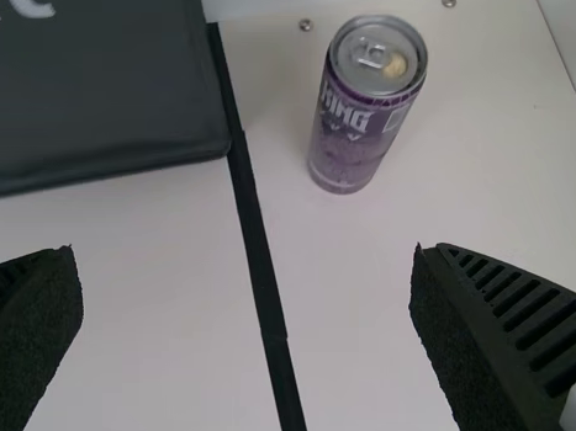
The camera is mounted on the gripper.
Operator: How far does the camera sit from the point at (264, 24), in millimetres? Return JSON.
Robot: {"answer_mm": 453}
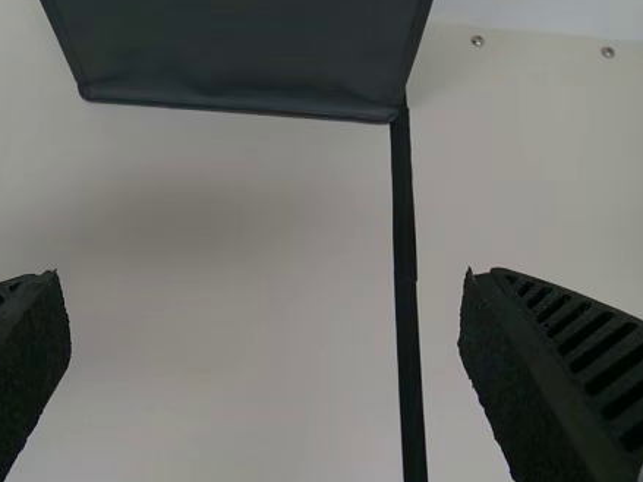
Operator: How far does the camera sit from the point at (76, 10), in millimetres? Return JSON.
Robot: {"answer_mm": 437}
